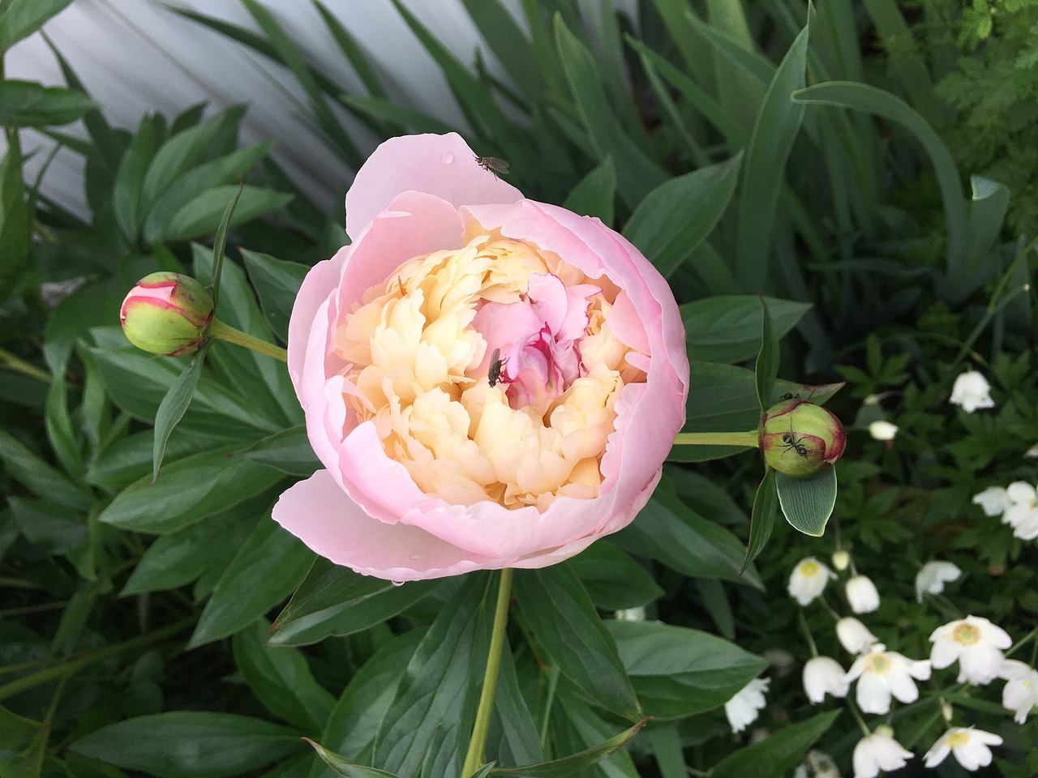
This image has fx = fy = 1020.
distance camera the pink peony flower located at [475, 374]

It's about 11.6 inches away.

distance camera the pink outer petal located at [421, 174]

It's about 12.1 inches away.

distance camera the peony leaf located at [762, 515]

It's about 11.3 inches away.

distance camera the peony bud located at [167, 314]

It's about 11.5 inches away.

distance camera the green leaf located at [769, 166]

It's about 16.6 inches away.

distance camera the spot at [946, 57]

It's about 20.6 inches away.

